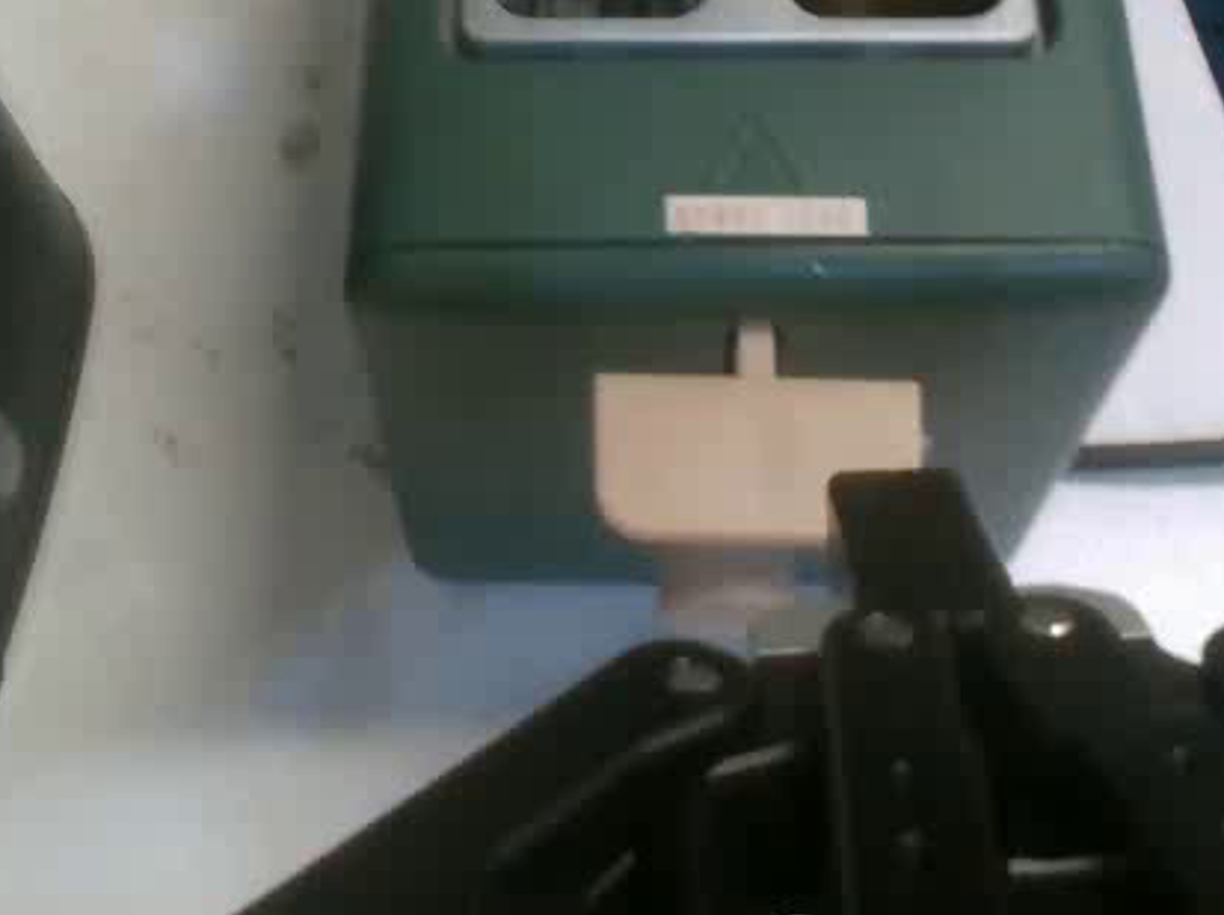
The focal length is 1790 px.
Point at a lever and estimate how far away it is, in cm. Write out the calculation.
Position in the image: (757, 457)
Edges: (595, 443), (924, 431)
Span in the image = √((924 − 595)² + (443 − 431)²) = 329 px
Real span ≈ 5.0 cm
Depth = focal length × real span / span in the image = 1790 × 5.0 / 329 = 27.2 cm
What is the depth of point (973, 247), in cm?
27.0
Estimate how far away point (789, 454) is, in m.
0.271
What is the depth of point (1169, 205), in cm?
46.0
